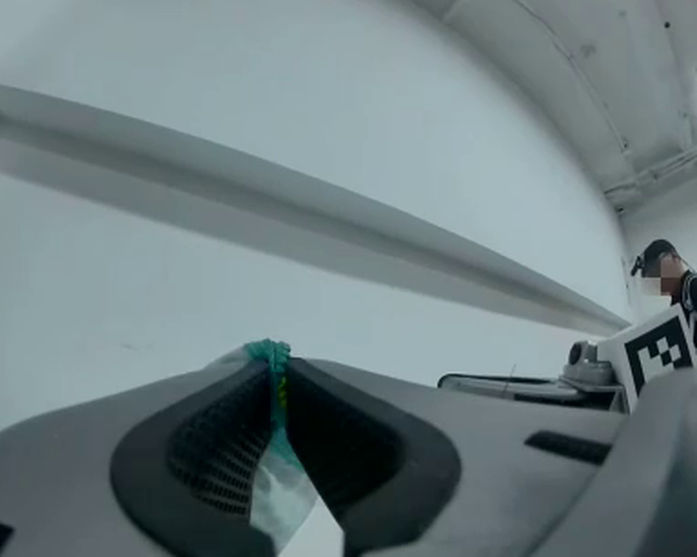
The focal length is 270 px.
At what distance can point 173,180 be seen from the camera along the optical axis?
538 millimetres

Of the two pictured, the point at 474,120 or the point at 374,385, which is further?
the point at 474,120

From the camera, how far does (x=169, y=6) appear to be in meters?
0.41

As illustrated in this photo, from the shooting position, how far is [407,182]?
2.413 feet

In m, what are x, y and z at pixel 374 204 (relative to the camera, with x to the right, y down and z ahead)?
(0.069, -0.182, 0.676)

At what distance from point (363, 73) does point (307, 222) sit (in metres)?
0.54

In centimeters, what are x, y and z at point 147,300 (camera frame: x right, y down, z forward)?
(-41.8, 6.3, 48.8)

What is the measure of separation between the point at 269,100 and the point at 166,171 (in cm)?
31.3

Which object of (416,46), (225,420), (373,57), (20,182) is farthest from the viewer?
(416,46)

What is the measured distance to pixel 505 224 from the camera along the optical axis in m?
1.00

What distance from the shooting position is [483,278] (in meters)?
1.12

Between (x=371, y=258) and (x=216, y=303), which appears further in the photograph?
(x=371, y=258)

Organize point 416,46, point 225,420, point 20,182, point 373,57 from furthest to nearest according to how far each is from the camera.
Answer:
point 416,46
point 373,57
point 20,182
point 225,420

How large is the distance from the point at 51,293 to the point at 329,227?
708 mm

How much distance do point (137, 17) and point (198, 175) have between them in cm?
49.0

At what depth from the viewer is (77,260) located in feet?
1.33

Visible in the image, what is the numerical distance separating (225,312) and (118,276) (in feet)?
0.83

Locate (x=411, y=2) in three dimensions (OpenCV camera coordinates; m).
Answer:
(0.503, -1.626, 1.205)

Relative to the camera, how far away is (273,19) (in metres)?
0.60

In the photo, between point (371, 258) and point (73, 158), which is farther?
point (371, 258)

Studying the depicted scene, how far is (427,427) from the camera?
0.07 meters

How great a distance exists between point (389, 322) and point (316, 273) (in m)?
0.27

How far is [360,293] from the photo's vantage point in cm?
78.5
